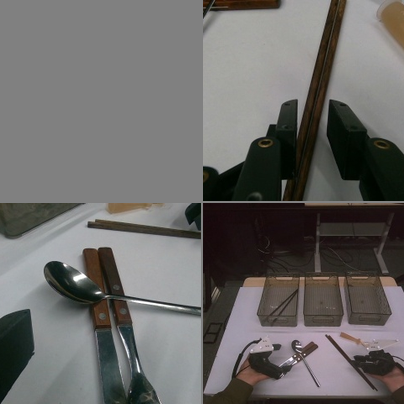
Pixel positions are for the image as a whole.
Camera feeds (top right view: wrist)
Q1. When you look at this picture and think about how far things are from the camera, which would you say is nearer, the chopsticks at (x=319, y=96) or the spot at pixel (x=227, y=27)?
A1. the chopsticks at (x=319, y=96)

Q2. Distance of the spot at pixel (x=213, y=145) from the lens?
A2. 13 cm

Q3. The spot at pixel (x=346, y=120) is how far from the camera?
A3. 8 cm

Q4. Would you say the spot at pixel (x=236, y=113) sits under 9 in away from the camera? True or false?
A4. true

